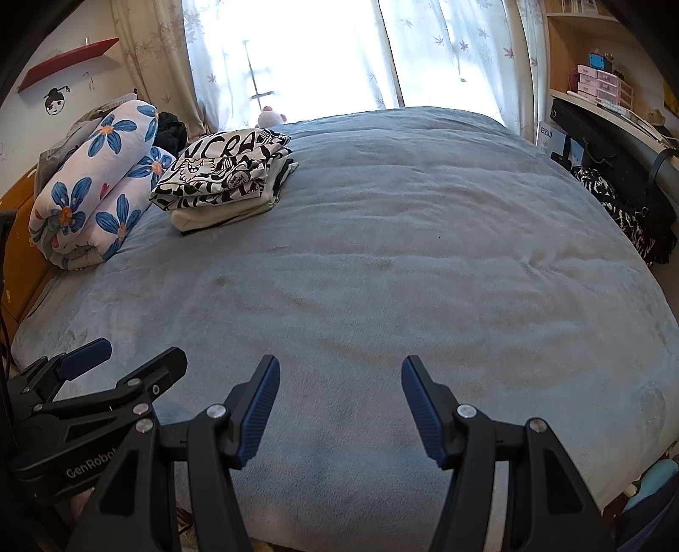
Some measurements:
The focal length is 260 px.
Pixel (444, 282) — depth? 32.1 cm.
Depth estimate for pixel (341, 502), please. 17.0 cm.
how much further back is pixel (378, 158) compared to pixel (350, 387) 38.5 cm.
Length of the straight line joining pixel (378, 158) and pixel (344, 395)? 61.3 cm.
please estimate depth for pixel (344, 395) 24.3 cm.
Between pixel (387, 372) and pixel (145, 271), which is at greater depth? Pixel (145, 271).
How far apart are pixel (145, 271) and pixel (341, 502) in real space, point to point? 59.4 cm.
